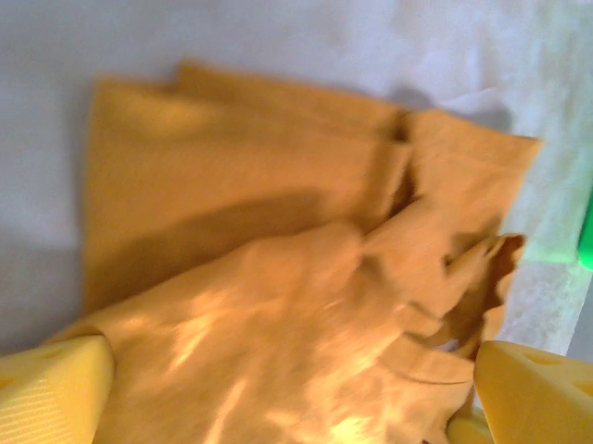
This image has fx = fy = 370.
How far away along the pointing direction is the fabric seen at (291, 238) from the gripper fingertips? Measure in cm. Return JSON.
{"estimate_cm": 4.0}
